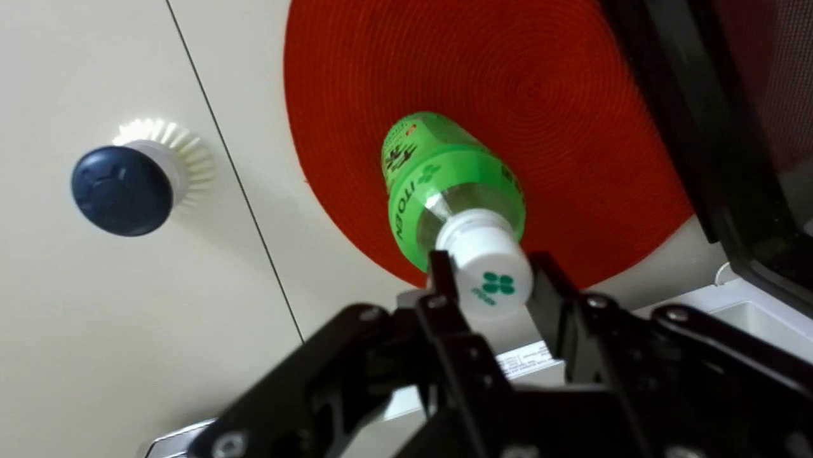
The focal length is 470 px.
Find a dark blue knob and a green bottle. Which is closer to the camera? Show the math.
Dark blue knob: pixel (119, 182), depth: about 27.8 cm
Green bottle: pixel (455, 205), depth: about 20.2 cm
Depths: 20.2 < 27.8
Closer: green bottle
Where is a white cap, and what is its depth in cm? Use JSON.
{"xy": [490, 259], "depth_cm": 16.1}
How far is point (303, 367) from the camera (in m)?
0.099
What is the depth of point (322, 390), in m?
0.094
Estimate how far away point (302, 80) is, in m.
0.339
